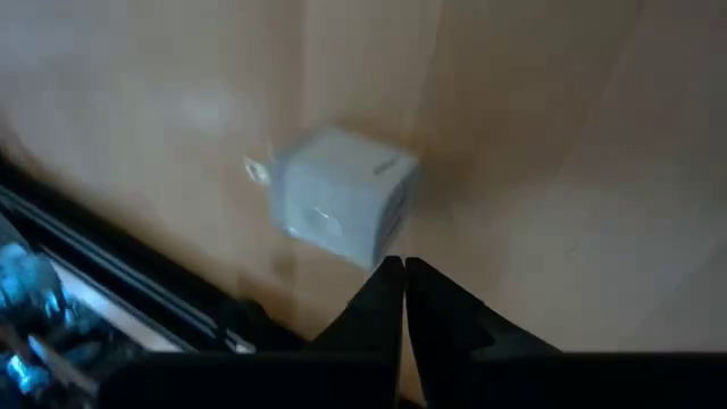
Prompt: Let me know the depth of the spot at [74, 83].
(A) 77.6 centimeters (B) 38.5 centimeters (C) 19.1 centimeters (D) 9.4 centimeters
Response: (C)

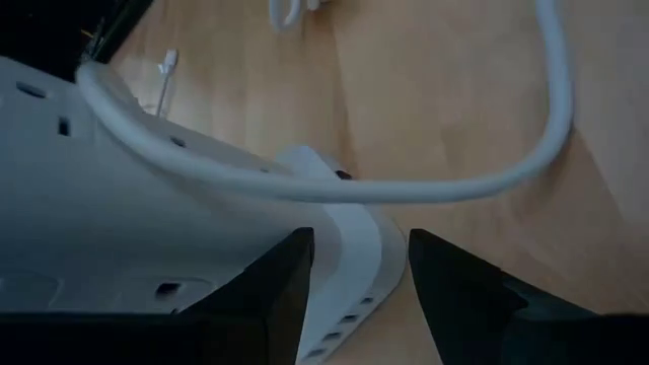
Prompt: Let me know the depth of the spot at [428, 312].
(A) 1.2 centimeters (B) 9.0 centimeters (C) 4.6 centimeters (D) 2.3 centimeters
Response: (B)

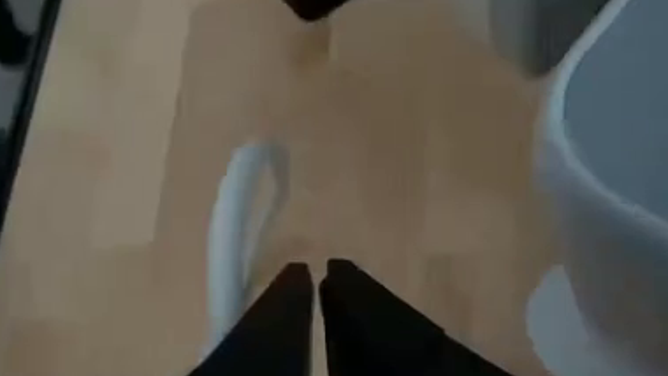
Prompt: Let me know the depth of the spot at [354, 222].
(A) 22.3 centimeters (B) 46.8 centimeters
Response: (A)

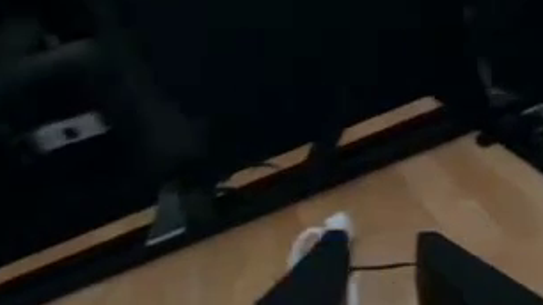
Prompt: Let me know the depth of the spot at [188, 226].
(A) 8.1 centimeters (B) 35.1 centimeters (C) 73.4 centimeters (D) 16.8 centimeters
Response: (C)

